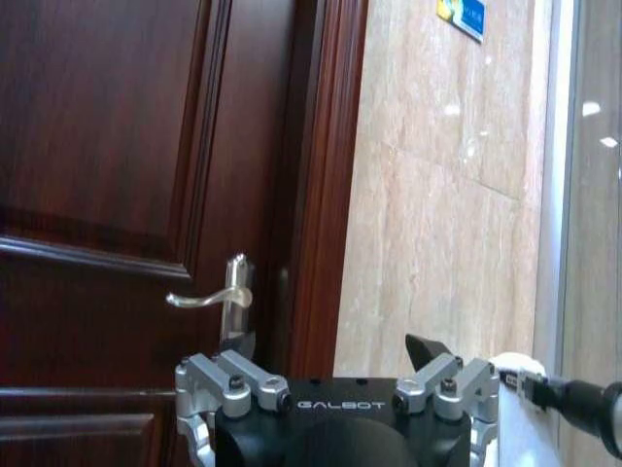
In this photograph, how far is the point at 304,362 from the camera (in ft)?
1.399

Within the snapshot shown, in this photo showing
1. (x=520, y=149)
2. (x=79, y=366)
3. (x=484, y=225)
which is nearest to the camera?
(x=79, y=366)

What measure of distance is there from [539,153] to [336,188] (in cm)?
53.3

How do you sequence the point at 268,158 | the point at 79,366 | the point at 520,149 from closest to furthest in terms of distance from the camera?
the point at 79,366 → the point at 268,158 → the point at 520,149

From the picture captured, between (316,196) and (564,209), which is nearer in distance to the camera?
(316,196)

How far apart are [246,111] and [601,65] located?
891mm

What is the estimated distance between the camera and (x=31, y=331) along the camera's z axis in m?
0.396

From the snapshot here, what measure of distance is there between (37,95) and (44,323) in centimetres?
22.0

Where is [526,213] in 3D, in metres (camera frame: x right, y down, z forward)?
(0.445, -0.040, 0.665)

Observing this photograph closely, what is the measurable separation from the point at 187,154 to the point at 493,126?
576mm

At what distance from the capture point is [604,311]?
31.17 inches

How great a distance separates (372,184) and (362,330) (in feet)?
0.564

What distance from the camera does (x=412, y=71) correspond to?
54.2 centimetres

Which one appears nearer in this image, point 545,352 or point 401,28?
point 401,28

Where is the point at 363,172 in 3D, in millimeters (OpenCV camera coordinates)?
(74, -77, 495)

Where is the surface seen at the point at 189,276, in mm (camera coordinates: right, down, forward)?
(-193, 43, 473)

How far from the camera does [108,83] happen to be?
17.10 inches

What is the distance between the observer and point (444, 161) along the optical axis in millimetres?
568

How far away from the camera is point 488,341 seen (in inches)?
23.71

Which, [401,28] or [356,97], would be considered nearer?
[356,97]

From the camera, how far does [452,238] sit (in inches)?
22.45

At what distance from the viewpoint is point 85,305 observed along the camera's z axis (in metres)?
0.419

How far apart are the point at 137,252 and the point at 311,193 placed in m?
0.257
